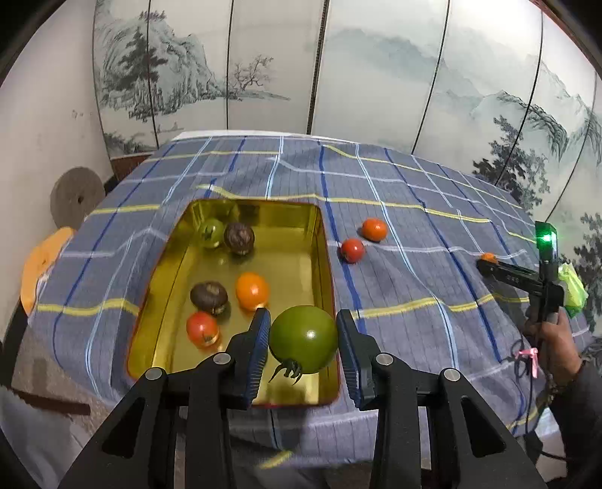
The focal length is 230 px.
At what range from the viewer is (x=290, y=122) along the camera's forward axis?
0.925 meters

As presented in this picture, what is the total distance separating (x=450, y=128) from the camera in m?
0.768

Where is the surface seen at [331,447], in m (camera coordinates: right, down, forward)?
(0.027, 0.172, 0.153)

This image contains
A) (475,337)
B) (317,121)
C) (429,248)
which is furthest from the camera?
(317,121)

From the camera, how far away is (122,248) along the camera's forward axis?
9.94 inches

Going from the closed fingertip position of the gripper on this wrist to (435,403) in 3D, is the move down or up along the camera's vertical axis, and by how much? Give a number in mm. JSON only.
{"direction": "down", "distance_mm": 17}

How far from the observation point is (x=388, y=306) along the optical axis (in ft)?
0.829

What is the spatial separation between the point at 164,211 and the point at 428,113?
41.50 inches

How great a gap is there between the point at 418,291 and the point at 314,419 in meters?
0.192

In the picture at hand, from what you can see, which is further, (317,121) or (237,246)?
(317,121)

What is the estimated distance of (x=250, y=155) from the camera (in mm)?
492

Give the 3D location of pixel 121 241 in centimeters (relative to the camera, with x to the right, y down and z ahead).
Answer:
(-27.9, -2.0, 27.8)

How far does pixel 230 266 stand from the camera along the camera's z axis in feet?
0.900

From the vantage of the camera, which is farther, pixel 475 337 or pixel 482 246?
pixel 482 246

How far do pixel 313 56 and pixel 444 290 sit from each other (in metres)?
0.938

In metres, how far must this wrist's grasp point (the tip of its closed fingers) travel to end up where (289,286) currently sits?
0.136

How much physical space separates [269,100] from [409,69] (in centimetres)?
64.3

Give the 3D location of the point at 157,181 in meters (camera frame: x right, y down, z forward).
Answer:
(-0.301, -0.152, 0.396)

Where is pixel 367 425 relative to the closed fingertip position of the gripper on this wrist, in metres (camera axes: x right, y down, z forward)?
(0.060, 0.123, 0.034)

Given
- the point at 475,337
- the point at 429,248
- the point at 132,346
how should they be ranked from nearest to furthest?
the point at 132,346, the point at 475,337, the point at 429,248

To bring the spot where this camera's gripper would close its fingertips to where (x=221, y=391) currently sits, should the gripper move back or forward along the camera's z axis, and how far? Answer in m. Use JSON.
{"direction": "back", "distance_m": 0.069}

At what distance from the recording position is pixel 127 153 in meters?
1.152

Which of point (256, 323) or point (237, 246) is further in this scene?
point (237, 246)

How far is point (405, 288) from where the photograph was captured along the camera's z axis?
0.876 ft

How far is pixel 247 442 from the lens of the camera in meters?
0.156

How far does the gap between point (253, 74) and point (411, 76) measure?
0.705 meters

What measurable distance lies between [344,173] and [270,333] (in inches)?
17.07
